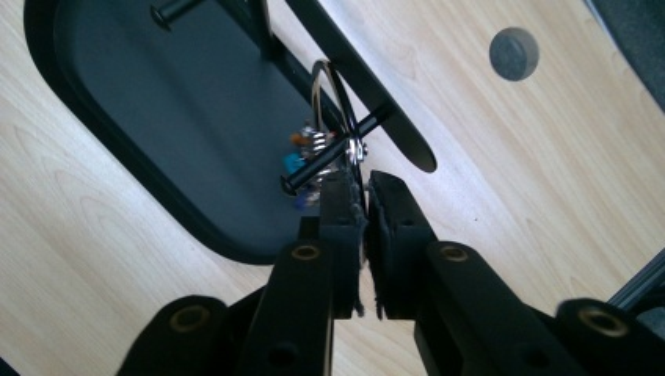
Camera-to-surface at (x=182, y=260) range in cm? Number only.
29.7
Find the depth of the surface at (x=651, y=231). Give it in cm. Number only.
34.4
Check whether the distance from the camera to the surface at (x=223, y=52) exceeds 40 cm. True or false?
False.
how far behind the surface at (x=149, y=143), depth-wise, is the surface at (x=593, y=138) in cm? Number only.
4.5
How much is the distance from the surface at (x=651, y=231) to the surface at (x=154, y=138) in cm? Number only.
48.6
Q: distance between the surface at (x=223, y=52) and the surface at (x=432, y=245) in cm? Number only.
27.4
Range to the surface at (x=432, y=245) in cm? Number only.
7.6
